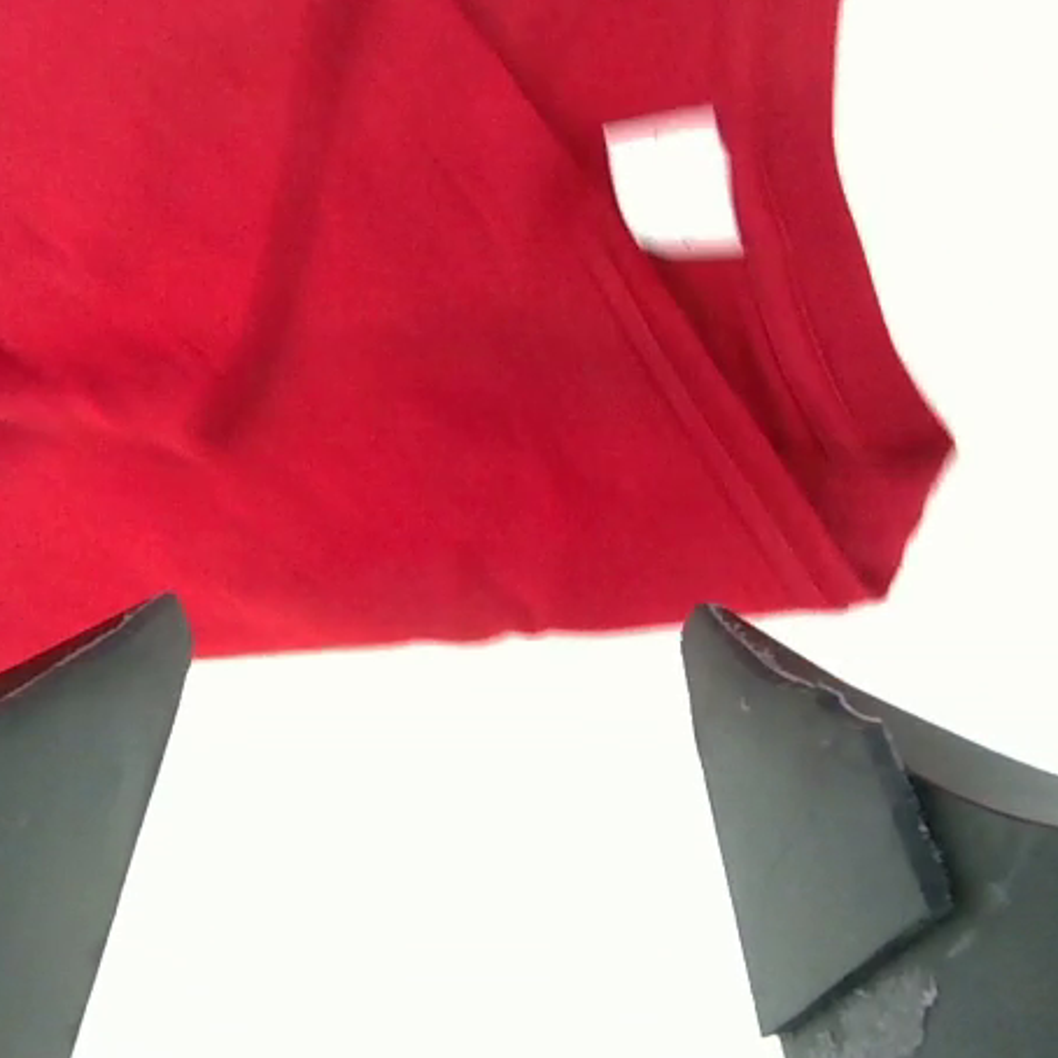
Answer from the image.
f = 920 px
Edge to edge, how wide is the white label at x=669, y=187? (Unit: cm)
2.7 centimetres
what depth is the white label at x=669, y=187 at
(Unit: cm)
22.0 centimetres
